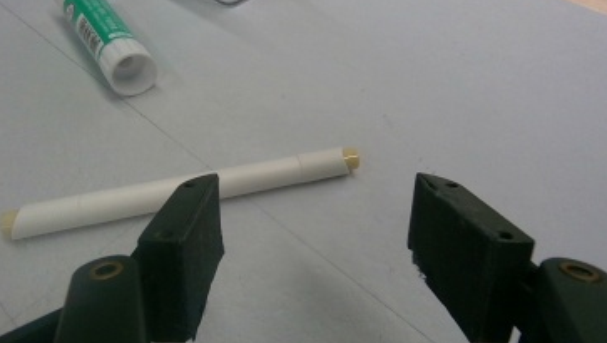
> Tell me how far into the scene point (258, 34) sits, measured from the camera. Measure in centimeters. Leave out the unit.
23.3
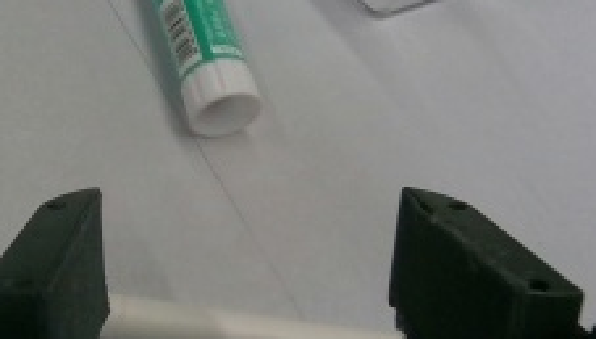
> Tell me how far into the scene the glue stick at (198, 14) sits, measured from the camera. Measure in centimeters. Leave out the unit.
19.7
